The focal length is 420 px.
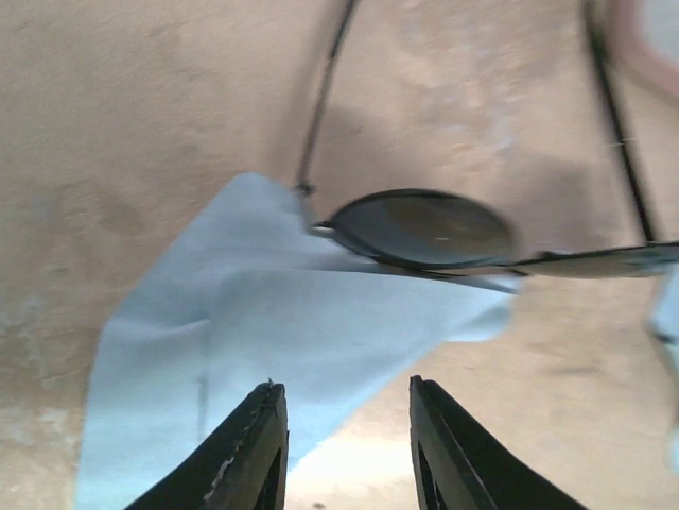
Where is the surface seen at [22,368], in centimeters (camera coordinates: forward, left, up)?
(11.5, 9.0, -3.1)

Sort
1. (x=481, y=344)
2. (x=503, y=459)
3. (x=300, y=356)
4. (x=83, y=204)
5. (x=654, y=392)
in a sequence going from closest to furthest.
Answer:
(x=503, y=459) < (x=83, y=204) < (x=300, y=356) < (x=481, y=344) < (x=654, y=392)

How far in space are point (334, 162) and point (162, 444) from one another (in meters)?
0.106

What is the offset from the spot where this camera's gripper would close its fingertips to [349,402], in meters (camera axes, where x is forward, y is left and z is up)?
(0.051, -0.002, -0.018)

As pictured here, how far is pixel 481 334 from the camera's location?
0.162 meters

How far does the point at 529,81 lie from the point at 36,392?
0.673 ft

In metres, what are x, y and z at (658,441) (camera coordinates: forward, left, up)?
(0.198, -0.153, -0.089)

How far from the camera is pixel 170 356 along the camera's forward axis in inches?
5.02

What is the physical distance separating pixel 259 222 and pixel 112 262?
0.148ft

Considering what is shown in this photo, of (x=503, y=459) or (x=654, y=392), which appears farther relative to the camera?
(x=654, y=392)

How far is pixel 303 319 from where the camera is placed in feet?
0.461

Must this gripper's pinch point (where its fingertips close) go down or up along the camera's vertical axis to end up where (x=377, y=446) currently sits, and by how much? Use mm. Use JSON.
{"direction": "down", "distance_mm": 36}

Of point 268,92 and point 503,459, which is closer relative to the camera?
point 503,459

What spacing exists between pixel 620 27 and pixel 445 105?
0.330 ft

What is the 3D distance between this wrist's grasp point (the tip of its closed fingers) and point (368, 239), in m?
0.052

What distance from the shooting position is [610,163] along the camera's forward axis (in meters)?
0.185

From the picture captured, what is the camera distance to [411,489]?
0.156 metres

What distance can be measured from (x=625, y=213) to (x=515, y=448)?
117 mm

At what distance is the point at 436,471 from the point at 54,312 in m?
0.111

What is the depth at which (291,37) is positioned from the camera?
138mm

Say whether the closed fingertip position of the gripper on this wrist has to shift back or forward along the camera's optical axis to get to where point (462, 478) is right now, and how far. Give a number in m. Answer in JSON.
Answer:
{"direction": "back", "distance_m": 0.037}

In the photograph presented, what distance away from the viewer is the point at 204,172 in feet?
0.426

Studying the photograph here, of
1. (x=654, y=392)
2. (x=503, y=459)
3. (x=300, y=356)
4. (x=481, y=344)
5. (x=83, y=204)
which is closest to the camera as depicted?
(x=503, y=459)

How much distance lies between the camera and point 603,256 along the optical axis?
0.129 meters

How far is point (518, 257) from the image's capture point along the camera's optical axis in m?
0.169

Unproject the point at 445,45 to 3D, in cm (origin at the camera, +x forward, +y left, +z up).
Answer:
(15.7, -4.0, 8.0)

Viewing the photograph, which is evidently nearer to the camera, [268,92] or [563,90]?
[268,92]
